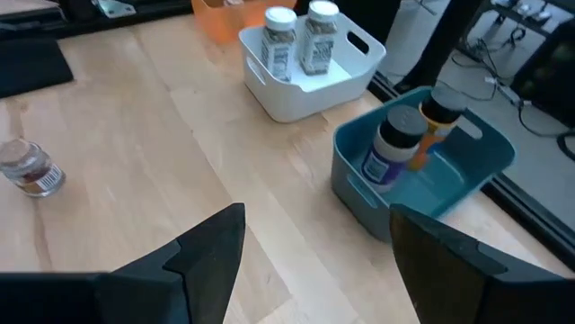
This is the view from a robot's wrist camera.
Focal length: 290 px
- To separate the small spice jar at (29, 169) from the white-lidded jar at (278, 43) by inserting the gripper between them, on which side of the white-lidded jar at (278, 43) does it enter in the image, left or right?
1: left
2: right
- 1
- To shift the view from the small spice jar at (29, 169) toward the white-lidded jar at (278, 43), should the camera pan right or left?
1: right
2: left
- 1
